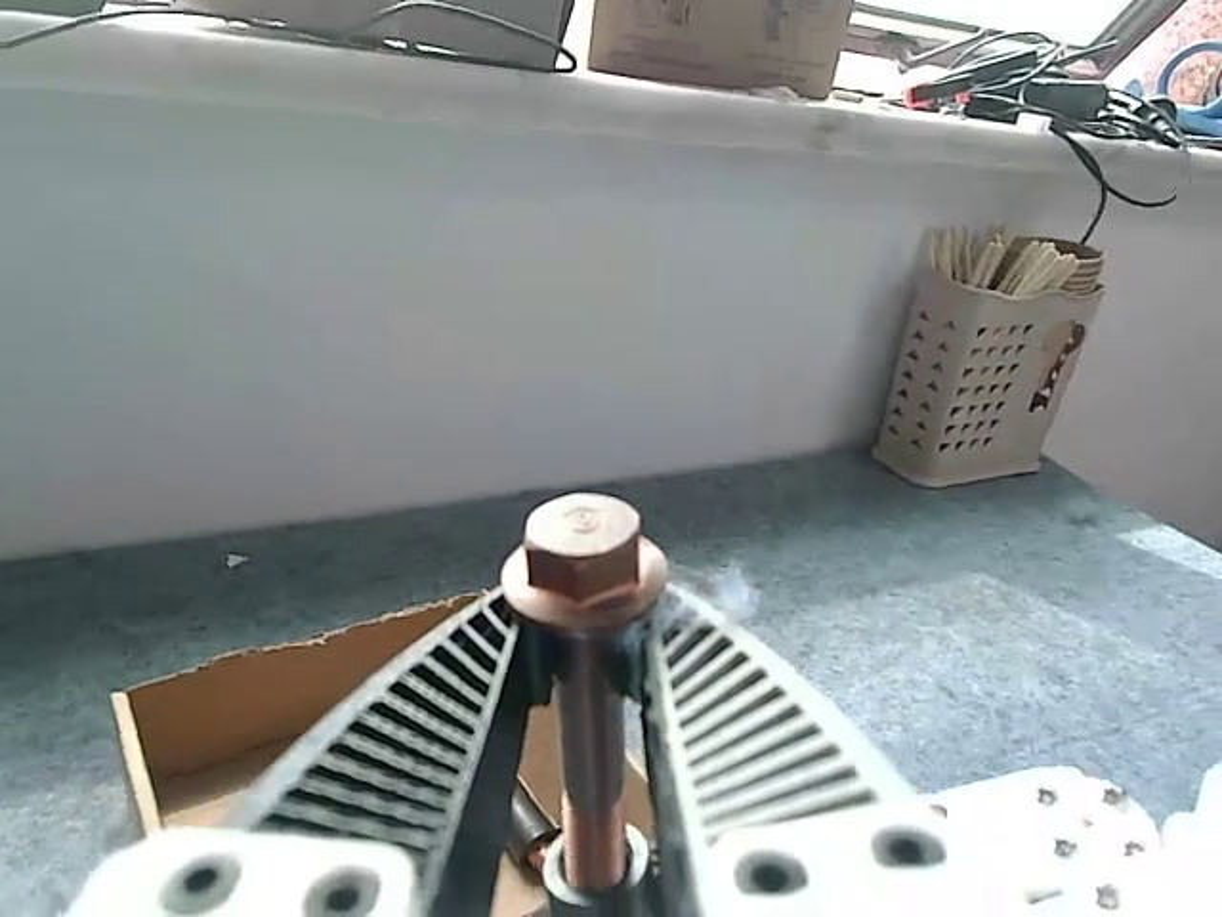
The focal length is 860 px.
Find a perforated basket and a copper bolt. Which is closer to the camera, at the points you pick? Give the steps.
Perforated basket: at (978, 365), depth ≈ 63.7 cm
Copper bolt: at (589, 734), depth ≈ 12.5 cm
Comparison: 12.5 < 63.7
Closer to the camera: copper bolt
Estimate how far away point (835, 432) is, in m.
0.70
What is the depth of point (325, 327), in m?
0.48
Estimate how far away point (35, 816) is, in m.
0.32
